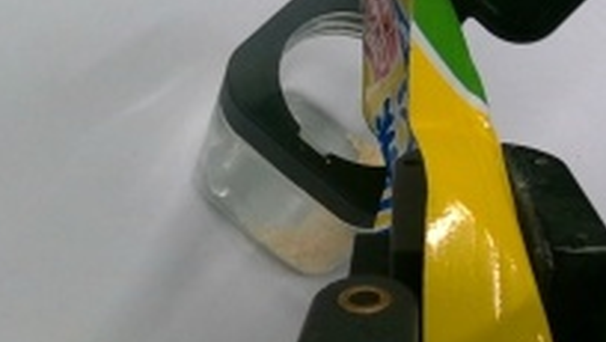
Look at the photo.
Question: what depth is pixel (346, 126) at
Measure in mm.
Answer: 300mm

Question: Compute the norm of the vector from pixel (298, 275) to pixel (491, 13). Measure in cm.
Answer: 12.8cm

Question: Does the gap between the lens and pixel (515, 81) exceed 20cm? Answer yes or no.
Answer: Yes

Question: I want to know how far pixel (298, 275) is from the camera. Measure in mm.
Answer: 267mm

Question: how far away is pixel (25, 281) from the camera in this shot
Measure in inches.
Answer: 9.5in

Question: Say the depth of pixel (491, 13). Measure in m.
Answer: 0.221m

